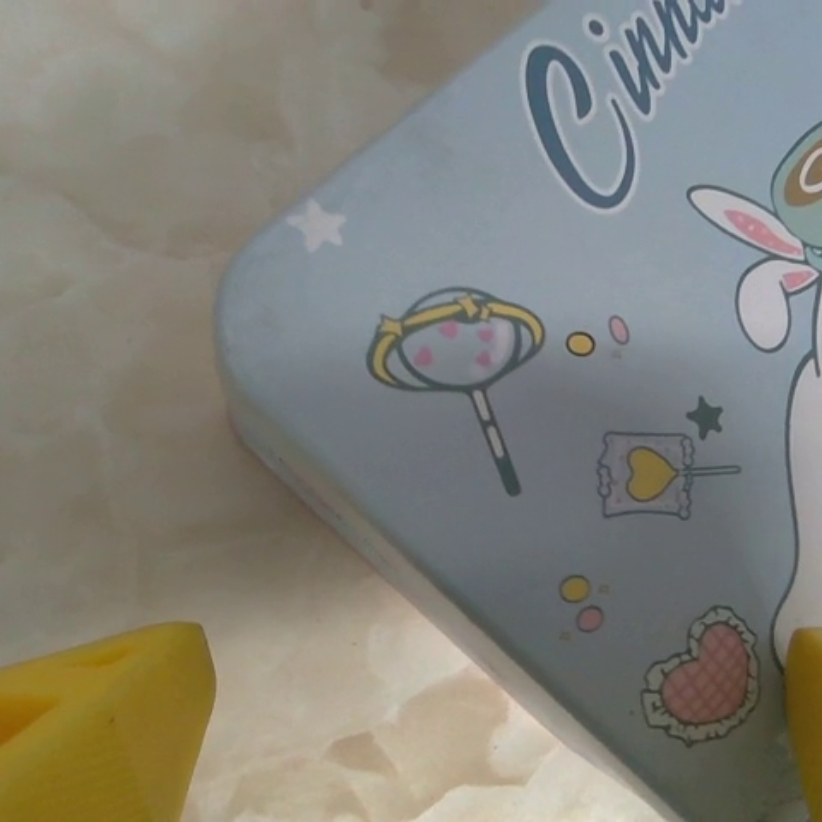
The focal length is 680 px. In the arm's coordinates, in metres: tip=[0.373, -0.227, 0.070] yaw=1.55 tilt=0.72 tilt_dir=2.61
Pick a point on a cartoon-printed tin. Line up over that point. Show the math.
Cartoon-printed tin: pixel (649, 351)
Going straight down, the gripper lands at: (494, 662)
Offset right in the picture ~ 0.015 m
Offset up in the picture ~ 0.042 m
Picture right, in the arm's axes = (cos(yaw), sin(yaw)) = (cos(1.55), sin(1.55)) = (0.021, 1.000)
Picture up, in the arm's axes = (-sin(yaw), cos(yaw)) = (-1.000, 0.021)
Move = offset right * picture right + offset up * picture up = 0.015 * (0.021, 1.000) + 0.042 * (-1.000, 0.021) = (-0.042, 0.016) m
Target = tip + move = (0.373, -0.227) + (-0.042, 0.016) = (0.331, -0.211) m
Length of the move = sqrt((-0.042)**2 + 0.016**2) = 0.045 m
Lined up to begin with (within 0.02 m)? 0.045 >= 0.02, so no
